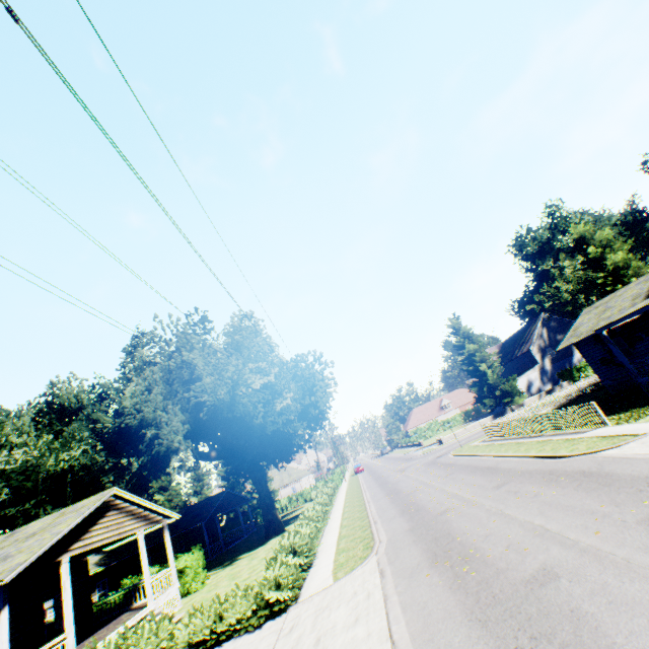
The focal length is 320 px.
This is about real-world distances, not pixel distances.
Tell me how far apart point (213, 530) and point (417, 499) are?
34550 mm

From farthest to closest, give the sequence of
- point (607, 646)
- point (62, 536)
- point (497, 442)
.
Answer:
point (497, 442), point (62, 536), point (607, 646)

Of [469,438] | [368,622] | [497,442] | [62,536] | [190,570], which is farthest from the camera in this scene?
[469,438]

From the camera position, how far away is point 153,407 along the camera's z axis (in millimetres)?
25562

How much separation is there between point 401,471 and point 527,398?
2607 centimetres

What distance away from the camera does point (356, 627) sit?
310 inches

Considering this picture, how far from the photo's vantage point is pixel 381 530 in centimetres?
1558

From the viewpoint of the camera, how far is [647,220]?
181 feet

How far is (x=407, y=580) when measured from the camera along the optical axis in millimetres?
9180

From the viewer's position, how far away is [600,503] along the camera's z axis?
8641 millimetres

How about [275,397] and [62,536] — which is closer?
[62,536]

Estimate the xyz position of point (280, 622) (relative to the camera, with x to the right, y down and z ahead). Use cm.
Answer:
(-140, 947, 1032)

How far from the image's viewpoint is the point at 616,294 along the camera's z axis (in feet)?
84.9

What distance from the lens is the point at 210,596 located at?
1772cm

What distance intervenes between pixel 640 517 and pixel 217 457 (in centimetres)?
3061

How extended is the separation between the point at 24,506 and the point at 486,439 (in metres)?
46.2

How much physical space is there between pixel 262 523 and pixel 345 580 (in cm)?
4268

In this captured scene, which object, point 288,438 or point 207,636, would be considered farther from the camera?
point 288,438

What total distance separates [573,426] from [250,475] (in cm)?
2659

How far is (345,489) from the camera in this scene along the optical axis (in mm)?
41969

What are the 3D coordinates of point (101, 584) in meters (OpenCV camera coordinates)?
(-23.45, 27.40, 34.19)

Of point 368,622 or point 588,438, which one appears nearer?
point 368,622

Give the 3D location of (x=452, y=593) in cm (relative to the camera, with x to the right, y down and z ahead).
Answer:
(298, 626, 754)
